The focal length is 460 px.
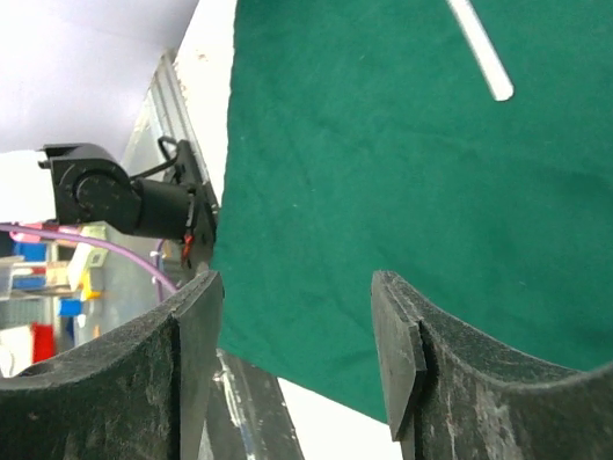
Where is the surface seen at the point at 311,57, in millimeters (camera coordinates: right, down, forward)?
(4, -135, 355)

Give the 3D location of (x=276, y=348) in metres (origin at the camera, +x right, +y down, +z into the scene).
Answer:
(-0.023, 0.090, 0.350)

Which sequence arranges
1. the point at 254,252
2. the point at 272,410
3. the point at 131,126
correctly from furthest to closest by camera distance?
the point at 131,126 → the point at 254,252 → the point at 272,410

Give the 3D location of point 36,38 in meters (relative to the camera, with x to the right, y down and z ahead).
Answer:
(-0.351, -0.249, 0.591)

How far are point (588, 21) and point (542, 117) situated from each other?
0.044 m

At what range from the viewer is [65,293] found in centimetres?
84.8

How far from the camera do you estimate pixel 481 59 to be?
23.4cm

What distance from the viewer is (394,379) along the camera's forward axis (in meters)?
0.112

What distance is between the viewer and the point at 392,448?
0.853 ft

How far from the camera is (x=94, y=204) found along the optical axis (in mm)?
420

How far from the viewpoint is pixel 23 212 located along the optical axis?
39.8 cm

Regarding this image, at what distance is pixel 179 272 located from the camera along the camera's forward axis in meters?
0.518

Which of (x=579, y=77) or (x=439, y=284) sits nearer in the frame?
(x=579, y=77)

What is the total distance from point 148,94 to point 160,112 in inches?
3.00

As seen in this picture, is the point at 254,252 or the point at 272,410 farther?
the point at 254,252

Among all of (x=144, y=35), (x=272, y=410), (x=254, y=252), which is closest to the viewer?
(x=272, y=410)

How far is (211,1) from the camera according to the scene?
54.8cm

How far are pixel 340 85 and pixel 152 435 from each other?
0.283m

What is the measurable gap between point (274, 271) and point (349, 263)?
0.087 m

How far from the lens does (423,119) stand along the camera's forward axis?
26.1cm

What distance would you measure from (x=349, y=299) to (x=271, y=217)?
0.367 ft

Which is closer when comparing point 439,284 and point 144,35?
point 439,284

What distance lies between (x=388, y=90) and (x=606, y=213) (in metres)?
0.150
